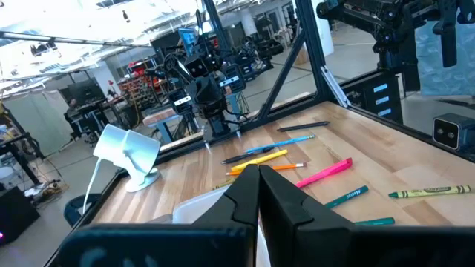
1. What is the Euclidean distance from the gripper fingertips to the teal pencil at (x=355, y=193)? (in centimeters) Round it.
~31cm
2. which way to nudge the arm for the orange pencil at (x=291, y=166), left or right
right
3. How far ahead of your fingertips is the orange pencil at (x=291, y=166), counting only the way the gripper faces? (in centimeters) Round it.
~35cm
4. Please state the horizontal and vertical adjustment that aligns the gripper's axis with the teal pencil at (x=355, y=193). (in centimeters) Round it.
17cm to the right and 15cm down
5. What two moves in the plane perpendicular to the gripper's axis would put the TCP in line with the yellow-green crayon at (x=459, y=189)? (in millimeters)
274mm to the right and 115mm down
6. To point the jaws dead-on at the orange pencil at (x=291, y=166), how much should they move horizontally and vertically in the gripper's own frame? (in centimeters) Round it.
10cm to the right and 17cm down
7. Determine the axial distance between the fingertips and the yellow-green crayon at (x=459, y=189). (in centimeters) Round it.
~17cm
